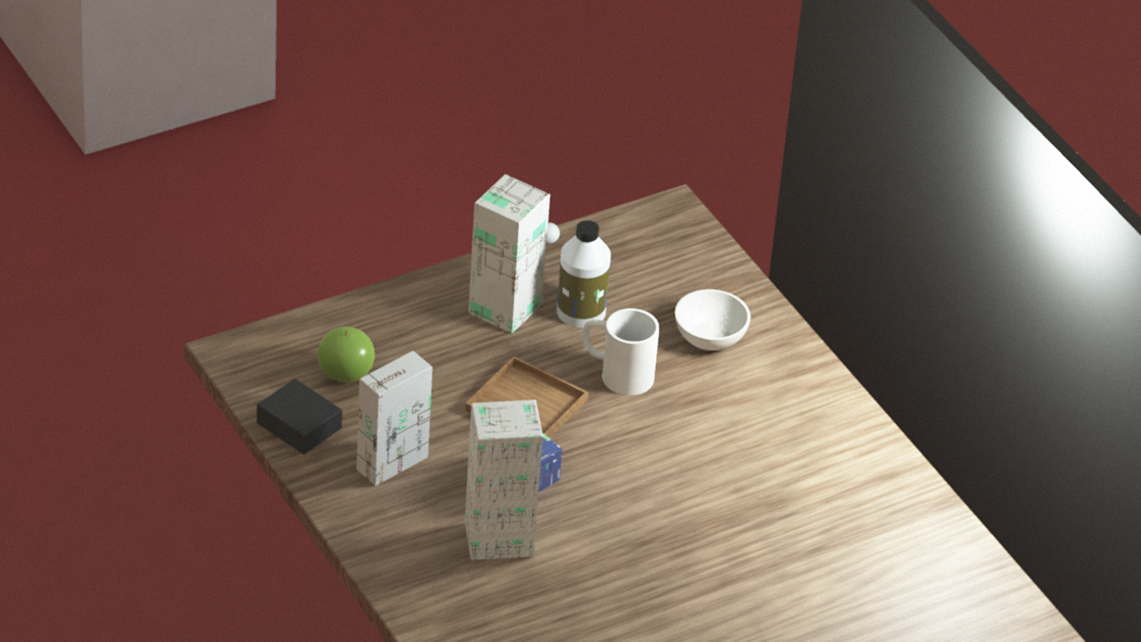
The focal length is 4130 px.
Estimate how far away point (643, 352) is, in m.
5.343
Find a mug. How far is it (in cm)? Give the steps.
Pixel: (626, 350)
Opposite edges: (619, 310), (619, 393)
Span in the image = 393 − 310 = 83 px
Physical span ≈ 10.7 cm
Depth = focal length × physical span / span in the image = 4130 × 10.7 / 83 = 532.4 cm
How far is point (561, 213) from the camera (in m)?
7.034
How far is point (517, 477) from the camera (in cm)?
505.9
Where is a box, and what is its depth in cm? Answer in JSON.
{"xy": [394, 418], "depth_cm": 518.0}
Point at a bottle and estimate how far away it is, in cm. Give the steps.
Pixel: (583, 276)
Opposite edges: (560, 272), (608, 275)
Span in the image = √((608 − 560)² + (275 − 272)²) = 48 px
Physical span ≈ 6.3 cm
Depth = focal length × physical span / span in the image = 4130 × 6.3 / 48 = 542.1 cm
